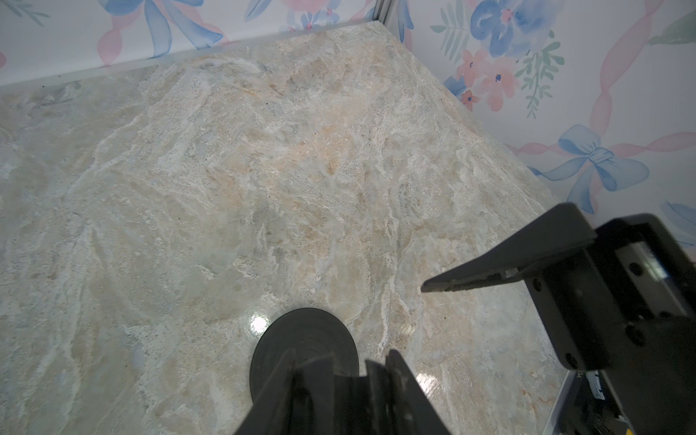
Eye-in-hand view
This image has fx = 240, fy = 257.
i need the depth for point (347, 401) Roughly 0.070 m
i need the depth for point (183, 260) Roughly 0.271 m
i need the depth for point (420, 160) Roughly 0.429 m
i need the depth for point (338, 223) Roughly 0.337 m
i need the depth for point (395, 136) Roughly 0.439 m
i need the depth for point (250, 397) Roughly 0.235 m
